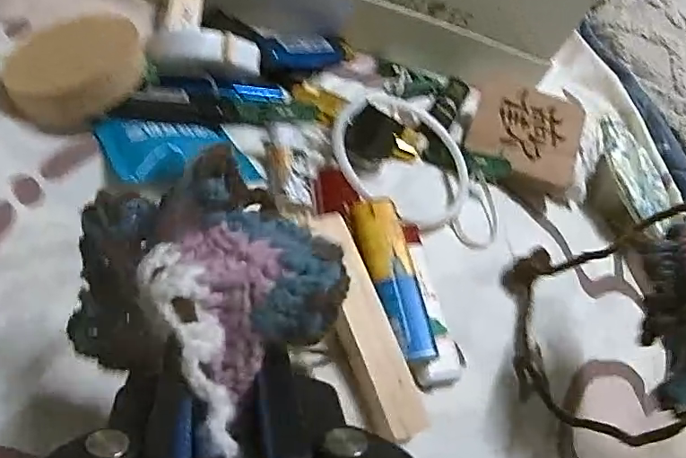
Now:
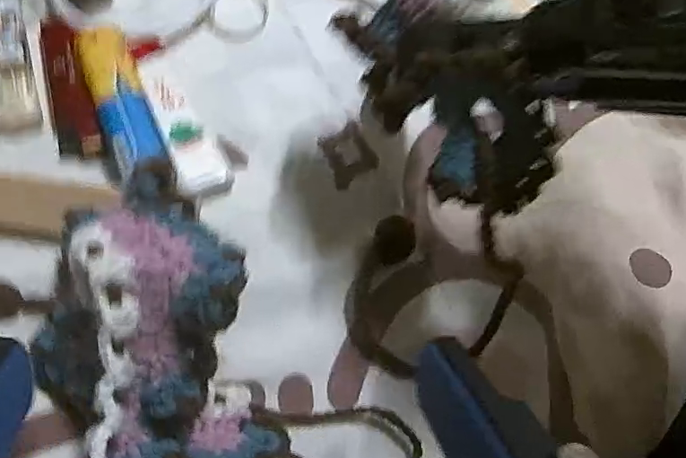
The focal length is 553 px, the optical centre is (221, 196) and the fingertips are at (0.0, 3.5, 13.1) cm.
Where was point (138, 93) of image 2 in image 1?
[411, 281]
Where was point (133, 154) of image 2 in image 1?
[407, 342]
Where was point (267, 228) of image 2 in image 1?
[480, 428]
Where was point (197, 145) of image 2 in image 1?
[443, 342]
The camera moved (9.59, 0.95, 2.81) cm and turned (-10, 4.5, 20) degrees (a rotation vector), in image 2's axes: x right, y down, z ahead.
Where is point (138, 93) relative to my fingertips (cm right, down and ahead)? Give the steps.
Same point in image 1: (411, 281)
Lens distortion: small
Corrected for the turn = (411, 281) rotated by (10, -4.5, -20) degrees = (365, 124)
Shift in x = 365 − 138 = 227 px
Pixels from centre = 365 − 221 = 144 px
Depth = (focal length × move right − pixels from centre × move ahead) / shift = (553 × 9.59 − 144 × 2.81) / 227 = (5303.27 − 404.64) / 227 = 4898.63 / 227 = 21.6 cm
Right of the camera = (x − centre x) × depth / focal length = (138 − 221) × 21.6 / 553 = -3.2 cm
Down from the camera = (y − centre y) × depth / focal length = (93 − 196) × 21.6 / 553 = -4.0 cm
From the fingertips = (right, down, depth) − fingertips = (-3.2, -4.0, 21.6) − (0.0, 3.5, 13.1) = (-3.2, -7.5, 8.5) cm
Is that point where the fingertips would close? no
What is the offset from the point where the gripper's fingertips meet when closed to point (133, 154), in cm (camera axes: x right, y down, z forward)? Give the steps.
Same point in image 1: (407, 342)
Lens distortion: large, but it has little effect on this depth
Corrected for the turn = (407, 342) rotated by (10, -4.5, -20) degrees = (378, 181)
Shift in x = 378 − 133 = 245 px
Pixels from centre = 378 − 221 = 157 px
Depth = (focal length × move right − pixels from centre × move ahead) / shift = (553 × 9.59 − 157 × 2.81) / 245 = (5303.27 − 441.17) / 245 = 4862.1 / 245 = 19.8 cm
Right of the camera = (x − centre x) × depth / focal length = (133 − 221) × 19.8 / 553 = -3.2 cm
Down from the camera = (y − centre y) × depth / focal length = (154 − 196) × 19.8 / 553 = -1.5 cm
From the fingertips = (right, down, depth) − fingertips = (-3.2, -1.5, 19.8) − (0.0, 3.5, 13.1) = (-3.2, -5.0, 6.7) cm
Is that point where the fingertips would close? no
